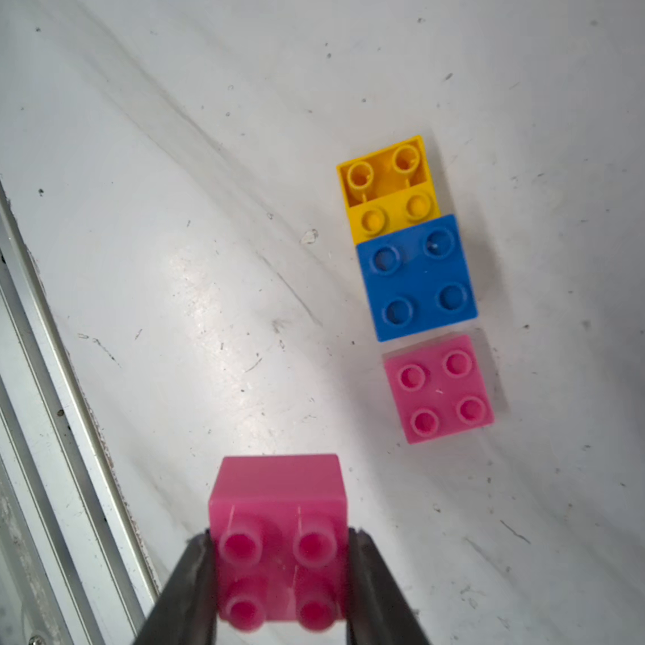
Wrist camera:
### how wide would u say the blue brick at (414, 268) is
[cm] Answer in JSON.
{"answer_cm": 3.0}

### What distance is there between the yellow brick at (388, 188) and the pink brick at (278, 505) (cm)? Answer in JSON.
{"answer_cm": 11.3}

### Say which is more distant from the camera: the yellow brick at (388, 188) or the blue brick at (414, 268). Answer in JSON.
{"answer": "yellow brick"}

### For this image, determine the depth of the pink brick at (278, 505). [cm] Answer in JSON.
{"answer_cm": 7.8}

